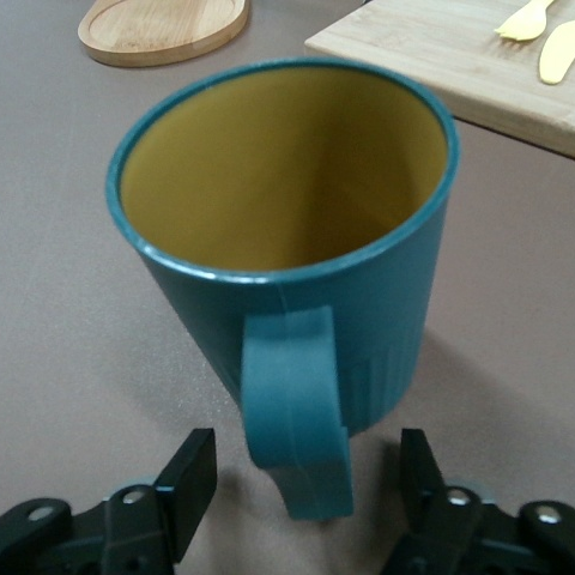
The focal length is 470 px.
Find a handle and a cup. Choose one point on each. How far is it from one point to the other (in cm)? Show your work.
Handle: at (296, 430), depth ~ 8.5 cm
Cup: at (277, 192), depth ~ 15.9 cm
Gap in the image plane ~ 6.1 cm
Depth gap = 15.9 - 8.5 = 7.4 cm
Straight-line distance = sqrt(gap in the image plane**2 + depth gap**2) = sqrt(6.1**2 + 7.4**2) = 9.6 cm
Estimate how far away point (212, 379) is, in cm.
18.1
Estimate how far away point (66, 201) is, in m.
0.256
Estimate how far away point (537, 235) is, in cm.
21.5
